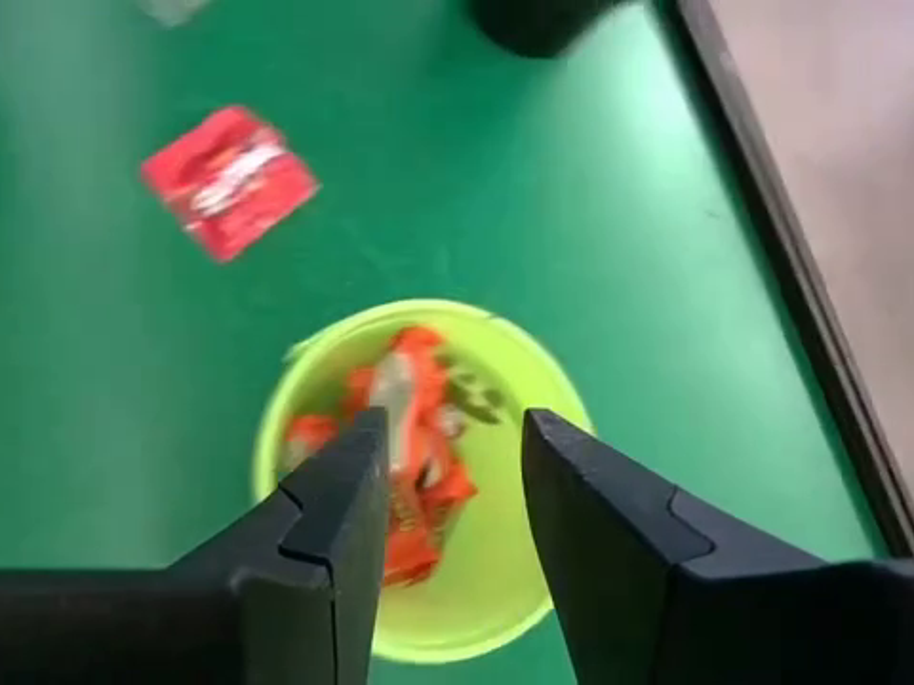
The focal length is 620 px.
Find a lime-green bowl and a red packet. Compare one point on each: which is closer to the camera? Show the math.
Lime-green bowl: at (450, 617), depth ≈ 27.1 cm
Red packet: at (231, 181), depth ≈ 37.2 cm
Comparison: 27.1 < 37.2
Closer: lime-green bowl
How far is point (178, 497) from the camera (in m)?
0.33
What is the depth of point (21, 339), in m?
0.33
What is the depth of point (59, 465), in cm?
31.9
